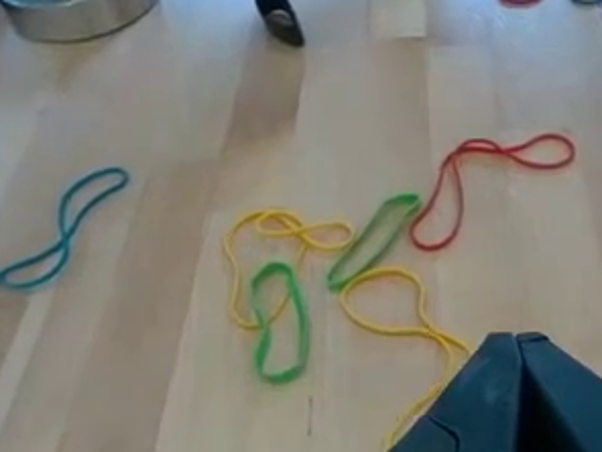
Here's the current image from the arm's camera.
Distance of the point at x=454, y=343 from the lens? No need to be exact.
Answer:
33cm
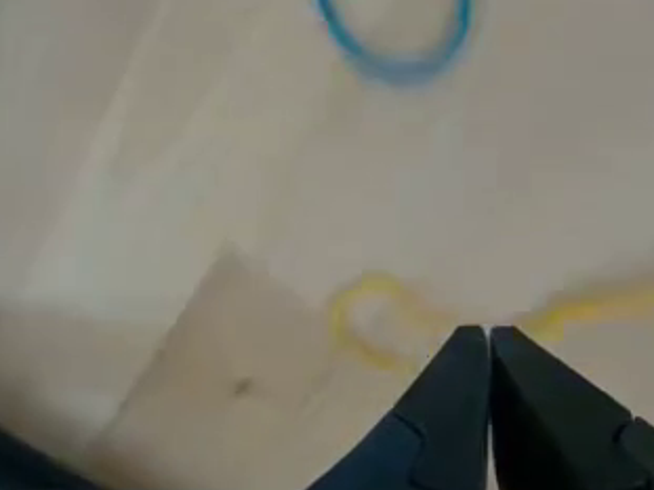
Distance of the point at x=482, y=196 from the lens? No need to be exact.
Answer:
18cm
